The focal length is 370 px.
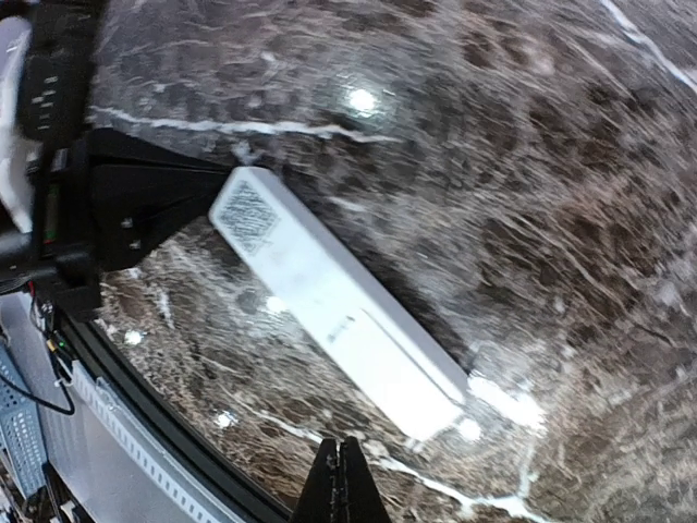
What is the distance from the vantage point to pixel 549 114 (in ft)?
0.42

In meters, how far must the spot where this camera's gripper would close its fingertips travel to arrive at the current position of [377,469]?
0.12

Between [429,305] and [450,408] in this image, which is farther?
[429,305]

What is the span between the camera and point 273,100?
181 mm

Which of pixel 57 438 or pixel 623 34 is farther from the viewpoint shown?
pixel 57 438

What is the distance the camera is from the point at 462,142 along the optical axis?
0.15m

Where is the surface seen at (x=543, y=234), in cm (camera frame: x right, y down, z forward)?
(8.4, -1.1, 13.7)

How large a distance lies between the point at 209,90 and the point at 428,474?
25.2 centimetres

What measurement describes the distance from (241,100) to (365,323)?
0.14 m

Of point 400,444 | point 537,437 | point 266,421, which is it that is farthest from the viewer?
point 266,421

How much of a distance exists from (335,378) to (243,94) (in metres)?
0.16

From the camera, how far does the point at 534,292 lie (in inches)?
5.58

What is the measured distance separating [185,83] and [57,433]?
567 millimetres

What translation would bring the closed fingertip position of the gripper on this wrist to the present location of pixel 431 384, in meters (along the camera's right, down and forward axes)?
(0.038, -0.002, 0.050)

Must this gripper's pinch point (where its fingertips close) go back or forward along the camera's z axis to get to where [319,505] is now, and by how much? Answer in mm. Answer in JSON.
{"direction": "back", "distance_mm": 31}

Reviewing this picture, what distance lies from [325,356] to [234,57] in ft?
0.58

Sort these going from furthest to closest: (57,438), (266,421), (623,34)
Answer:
(57,438) > (266,421) > (623,34)

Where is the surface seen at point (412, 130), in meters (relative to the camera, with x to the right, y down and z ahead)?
(0.032, -0.058, 0.154)

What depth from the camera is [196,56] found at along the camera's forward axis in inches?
7.88

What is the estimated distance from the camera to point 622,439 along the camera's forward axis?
0.13 m

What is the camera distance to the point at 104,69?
0.25 meters

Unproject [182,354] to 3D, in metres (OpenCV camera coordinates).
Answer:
(-0.110, 0.065, 0.243)

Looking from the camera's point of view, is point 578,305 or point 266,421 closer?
point 578,305

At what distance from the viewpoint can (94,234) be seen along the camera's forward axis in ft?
0.44

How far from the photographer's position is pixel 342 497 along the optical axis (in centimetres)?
6.7

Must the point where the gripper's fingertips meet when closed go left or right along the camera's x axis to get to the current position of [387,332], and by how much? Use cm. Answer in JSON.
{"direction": "right", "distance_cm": 2.0}

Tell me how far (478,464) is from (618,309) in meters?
0.10
